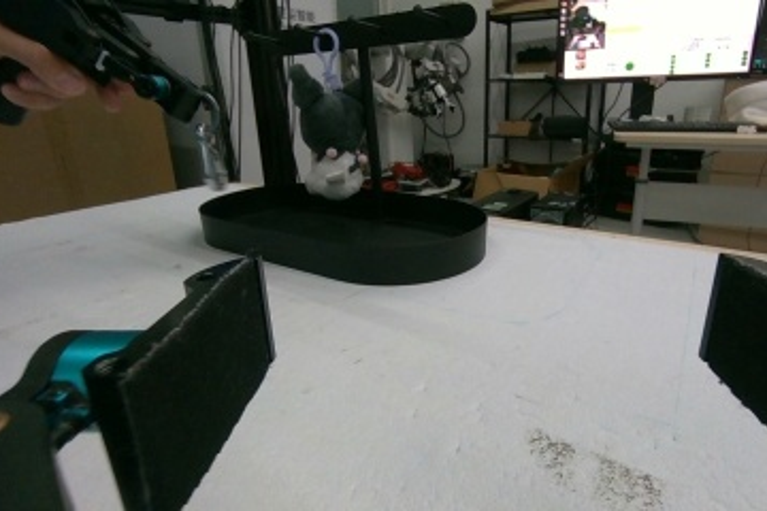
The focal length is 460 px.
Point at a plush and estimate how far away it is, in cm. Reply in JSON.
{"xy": [331, 109], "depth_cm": 43.4}
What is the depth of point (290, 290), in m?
0.330
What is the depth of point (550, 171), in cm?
271.5
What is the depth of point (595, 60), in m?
1.592
